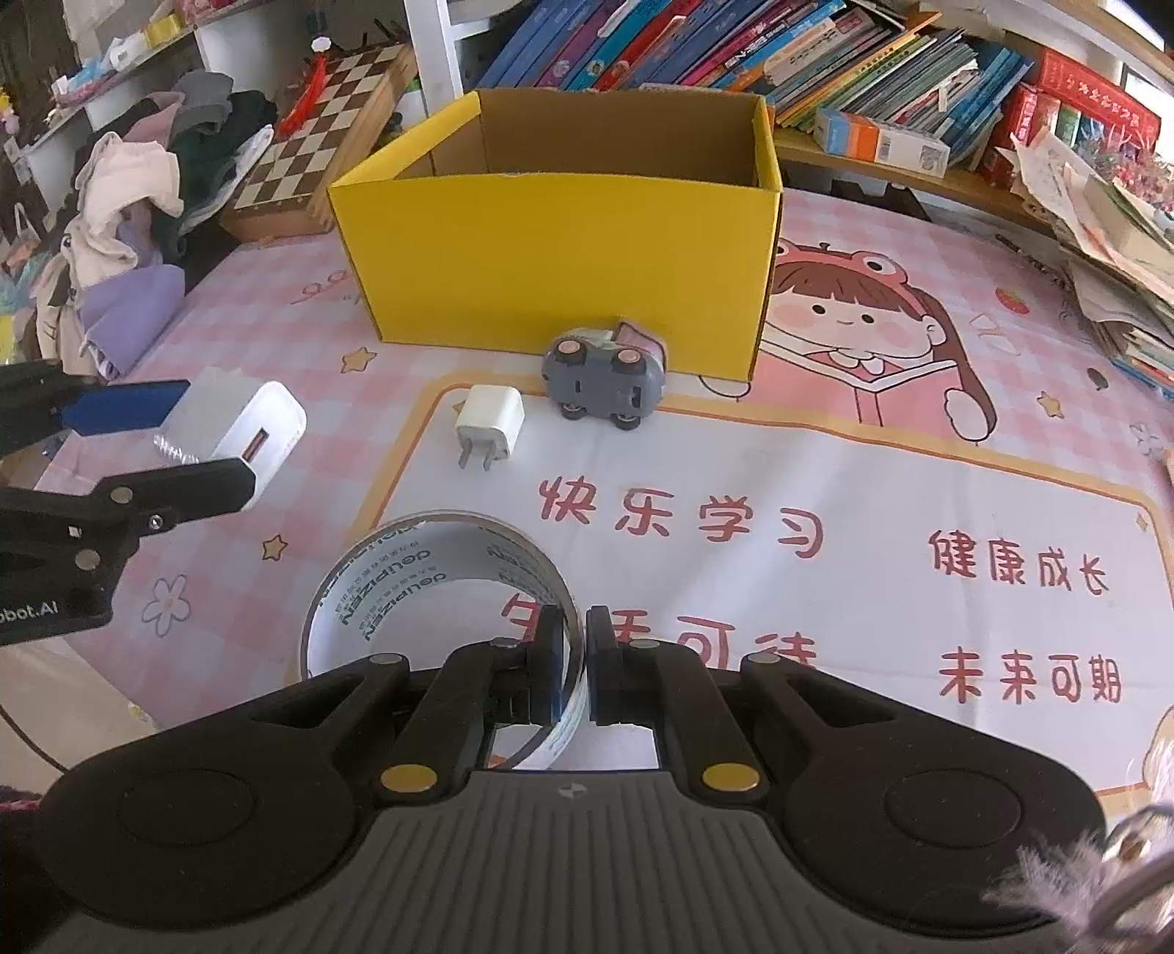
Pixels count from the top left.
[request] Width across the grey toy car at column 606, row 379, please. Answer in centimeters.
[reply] The real width of the grey toy car at column 606, row 379 is roughly 6.2 cm.
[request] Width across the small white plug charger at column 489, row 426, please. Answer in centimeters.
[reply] The real width of the small white plug charger at column 489, row 426 is roughly 3.2 cm.
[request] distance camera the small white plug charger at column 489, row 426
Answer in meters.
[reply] The small white plug charger at column 489, row 426 has a depth from the camera of 0.257 m.
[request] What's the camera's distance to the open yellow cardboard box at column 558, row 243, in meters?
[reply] In this image, the depth of the open yellow cardboard box at column 558, row 243 is roughly 0.251 m.
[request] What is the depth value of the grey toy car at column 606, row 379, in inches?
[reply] The camera sees the grey toy car at column 606, row 379 at a depth of 10.4 in.
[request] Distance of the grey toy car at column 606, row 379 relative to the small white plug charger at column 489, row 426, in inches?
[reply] The actual distance between the small white plug charger at column 489, row 426 and the grey toy car at column 606, row 379 is close to 2.4 in.
